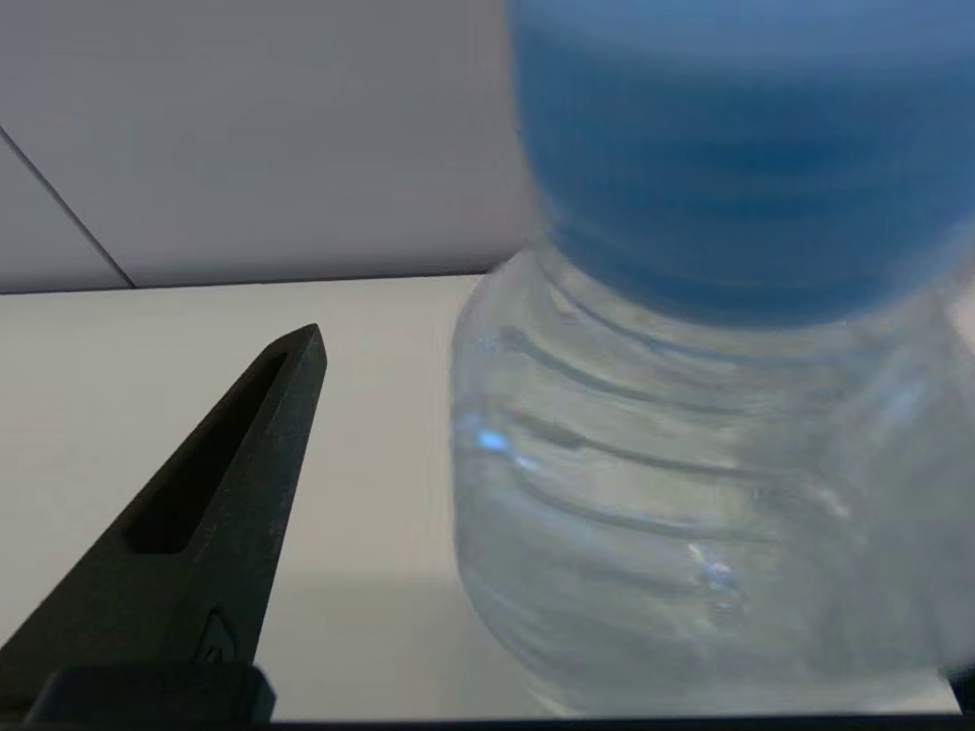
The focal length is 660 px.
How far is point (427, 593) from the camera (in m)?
0.194
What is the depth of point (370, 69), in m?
0.210
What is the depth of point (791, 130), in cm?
21.6
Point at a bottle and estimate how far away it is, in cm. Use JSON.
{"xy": [758, 519], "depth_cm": 19.6}
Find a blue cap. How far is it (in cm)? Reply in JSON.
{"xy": [780, 143], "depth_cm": 21.9}
